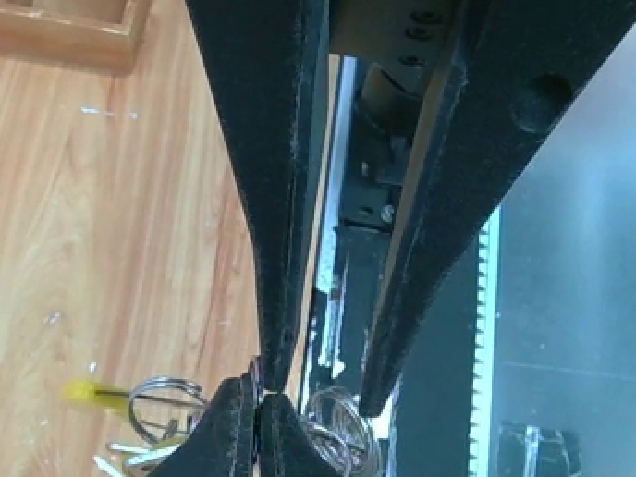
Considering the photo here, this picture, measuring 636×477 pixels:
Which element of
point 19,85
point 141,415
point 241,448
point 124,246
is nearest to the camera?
point 241,448

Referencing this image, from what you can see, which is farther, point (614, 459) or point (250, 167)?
point (614, 459)

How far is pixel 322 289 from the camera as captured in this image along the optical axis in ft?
1.674

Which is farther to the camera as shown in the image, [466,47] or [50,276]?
[50,276]

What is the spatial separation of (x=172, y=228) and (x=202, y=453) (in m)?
0.419

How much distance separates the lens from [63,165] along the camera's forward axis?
51.1 cm

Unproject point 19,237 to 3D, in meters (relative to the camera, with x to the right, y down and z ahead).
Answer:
(-0.206, -0.001, 0.485)

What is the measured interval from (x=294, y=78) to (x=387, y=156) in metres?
0.443

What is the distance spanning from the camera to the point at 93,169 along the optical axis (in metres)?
0.513

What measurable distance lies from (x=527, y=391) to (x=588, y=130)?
0.729 ft

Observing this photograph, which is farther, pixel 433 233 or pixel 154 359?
pixel 154 359

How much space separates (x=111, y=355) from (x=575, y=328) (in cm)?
32.8

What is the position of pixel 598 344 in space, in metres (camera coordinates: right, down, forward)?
(0.200, 0.077, 0.529)

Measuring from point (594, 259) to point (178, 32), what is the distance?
0.360 meters

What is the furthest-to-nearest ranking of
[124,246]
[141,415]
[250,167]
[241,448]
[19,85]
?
1. [19,85]
2. [124,246]
3. [141,415]
4. [250,167]
5. [241,448]

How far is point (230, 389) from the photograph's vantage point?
13.4 centimetres

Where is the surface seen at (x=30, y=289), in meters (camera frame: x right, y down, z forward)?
(-0.194, 0.034, 0.473)

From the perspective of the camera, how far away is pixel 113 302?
479 mm

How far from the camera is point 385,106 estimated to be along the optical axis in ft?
1.722

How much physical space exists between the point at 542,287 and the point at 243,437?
46.6cm

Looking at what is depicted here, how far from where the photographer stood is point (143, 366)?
0.466m

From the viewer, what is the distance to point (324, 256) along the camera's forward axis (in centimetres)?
52.0

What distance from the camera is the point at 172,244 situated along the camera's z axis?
0.502 m
